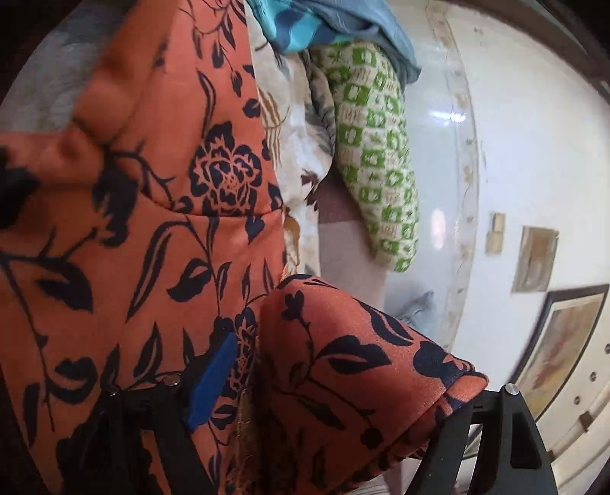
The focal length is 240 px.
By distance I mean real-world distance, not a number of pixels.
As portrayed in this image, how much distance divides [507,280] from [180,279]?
1.171 m

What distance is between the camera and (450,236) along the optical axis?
0.764m

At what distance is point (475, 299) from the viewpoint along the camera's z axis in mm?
830

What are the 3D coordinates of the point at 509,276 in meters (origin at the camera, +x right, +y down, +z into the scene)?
(0.900, 0.037, 0.771)

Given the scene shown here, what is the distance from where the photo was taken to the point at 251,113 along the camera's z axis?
134mm

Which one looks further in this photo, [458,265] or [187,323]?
[458,265]

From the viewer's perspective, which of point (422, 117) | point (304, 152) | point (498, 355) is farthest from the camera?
point (498, 355)

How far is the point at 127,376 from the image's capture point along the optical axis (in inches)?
2.39

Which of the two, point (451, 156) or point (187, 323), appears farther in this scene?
point (451, 156)

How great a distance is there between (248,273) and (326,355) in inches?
2.88

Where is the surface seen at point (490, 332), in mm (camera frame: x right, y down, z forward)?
(892, 316, 869)

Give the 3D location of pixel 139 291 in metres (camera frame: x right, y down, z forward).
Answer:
(-0.064, 0.009, 0.071)

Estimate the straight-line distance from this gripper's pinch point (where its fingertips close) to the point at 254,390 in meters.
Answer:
0.070

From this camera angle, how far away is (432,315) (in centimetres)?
75.3

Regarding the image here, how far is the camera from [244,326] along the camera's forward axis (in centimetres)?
14.3

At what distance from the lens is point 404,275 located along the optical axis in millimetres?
838

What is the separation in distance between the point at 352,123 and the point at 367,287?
37.6 cm

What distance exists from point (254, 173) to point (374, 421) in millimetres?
160

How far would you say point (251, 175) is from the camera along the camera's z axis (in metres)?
0.144

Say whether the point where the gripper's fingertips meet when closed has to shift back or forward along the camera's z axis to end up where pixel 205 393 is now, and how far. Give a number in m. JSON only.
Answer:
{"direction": "back", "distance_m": 0.054}

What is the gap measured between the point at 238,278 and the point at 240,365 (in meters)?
0.054

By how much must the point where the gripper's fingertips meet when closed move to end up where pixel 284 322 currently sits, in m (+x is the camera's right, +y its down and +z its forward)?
(-0.016, -0.003, 0.012)

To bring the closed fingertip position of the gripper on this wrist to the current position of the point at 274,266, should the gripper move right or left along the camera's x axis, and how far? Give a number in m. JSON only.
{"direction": "left", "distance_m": 0.029}

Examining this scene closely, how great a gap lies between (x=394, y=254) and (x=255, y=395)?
0.406 meters

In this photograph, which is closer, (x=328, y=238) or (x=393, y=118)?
(x=393, y=118)

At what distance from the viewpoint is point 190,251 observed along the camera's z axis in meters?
0.097

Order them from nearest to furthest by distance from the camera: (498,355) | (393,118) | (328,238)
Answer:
(393,118), (328,238), (498,355)
